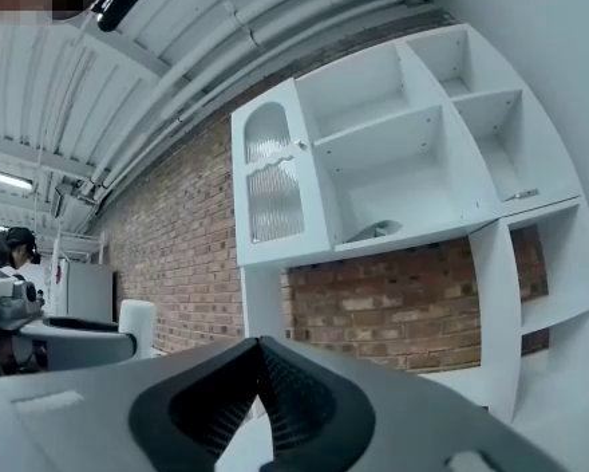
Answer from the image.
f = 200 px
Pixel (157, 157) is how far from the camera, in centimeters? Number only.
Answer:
165.1
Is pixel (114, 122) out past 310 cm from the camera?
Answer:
no
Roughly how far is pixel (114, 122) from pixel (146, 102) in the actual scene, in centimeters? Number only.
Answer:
86.9
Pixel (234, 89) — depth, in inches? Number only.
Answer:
48.7
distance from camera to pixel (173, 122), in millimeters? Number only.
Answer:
1307
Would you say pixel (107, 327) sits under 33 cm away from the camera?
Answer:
yes
